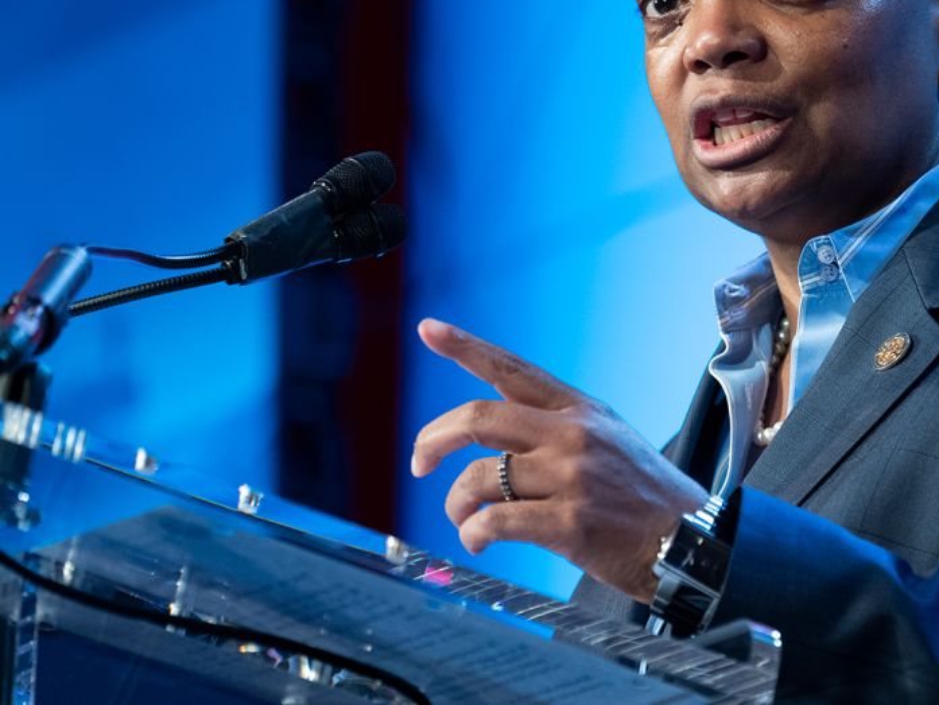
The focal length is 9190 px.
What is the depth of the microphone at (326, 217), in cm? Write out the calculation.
Opposite edges: (224, 243), (399, 208)
Physical span across the view ≈ 7.9 cm
Span in the image = sqrt((399 - 224)^2 + (243 - 208)^2) = 178 px
Distance = focal length * physical span / span in the image = 9190 * 7.9 / 178 = 407.9 cm
